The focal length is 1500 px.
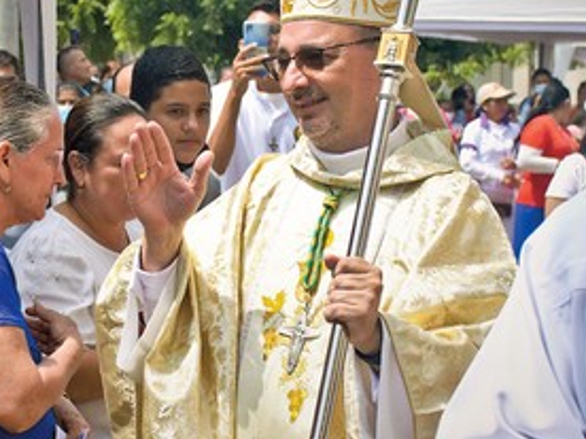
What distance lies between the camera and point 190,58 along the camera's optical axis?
508cm

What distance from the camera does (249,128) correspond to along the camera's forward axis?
619cm

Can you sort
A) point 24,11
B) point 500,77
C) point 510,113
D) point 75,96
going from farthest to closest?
point 500,77
point 510,113
point 75,96
point 24,11

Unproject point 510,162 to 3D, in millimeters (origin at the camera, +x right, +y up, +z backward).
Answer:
(1766, 467, -12231)

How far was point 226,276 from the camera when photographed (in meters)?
3.38

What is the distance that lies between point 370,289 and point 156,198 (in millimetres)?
568

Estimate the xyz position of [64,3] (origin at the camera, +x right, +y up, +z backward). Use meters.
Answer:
(-3.20, 3.04, -20.79)

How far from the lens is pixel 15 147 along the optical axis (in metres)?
3.38

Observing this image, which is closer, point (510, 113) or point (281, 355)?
point (281, 355)

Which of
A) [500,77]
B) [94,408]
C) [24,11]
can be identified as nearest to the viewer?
[94,408]

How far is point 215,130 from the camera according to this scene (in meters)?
5.74

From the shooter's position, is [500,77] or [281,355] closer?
[281,355]

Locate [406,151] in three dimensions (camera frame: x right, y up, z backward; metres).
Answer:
(0.26, 0.15, -3.38)

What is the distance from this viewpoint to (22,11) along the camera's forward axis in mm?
6180

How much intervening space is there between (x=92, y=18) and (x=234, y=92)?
1573cm

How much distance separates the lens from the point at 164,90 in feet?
16.4

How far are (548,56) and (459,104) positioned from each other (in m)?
2.59

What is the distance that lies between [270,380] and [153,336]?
0.27m

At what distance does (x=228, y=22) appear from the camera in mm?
17553

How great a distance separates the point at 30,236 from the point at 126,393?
2.13 feet

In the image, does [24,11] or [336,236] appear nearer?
[336,236]

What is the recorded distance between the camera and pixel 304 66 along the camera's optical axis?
333cm

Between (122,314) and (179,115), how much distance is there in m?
1.68
